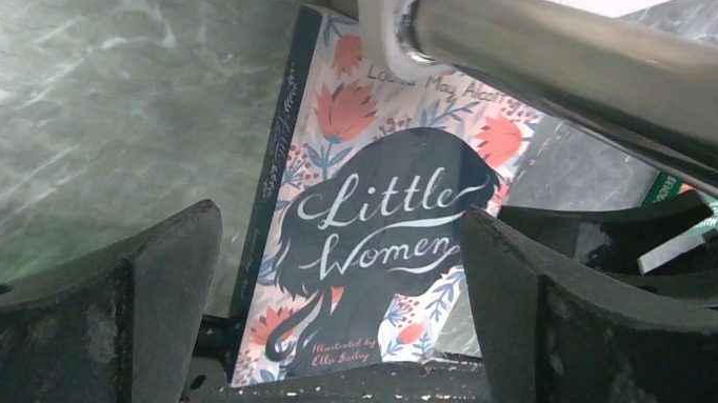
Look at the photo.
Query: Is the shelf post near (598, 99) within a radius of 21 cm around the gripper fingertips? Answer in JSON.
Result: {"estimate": true}
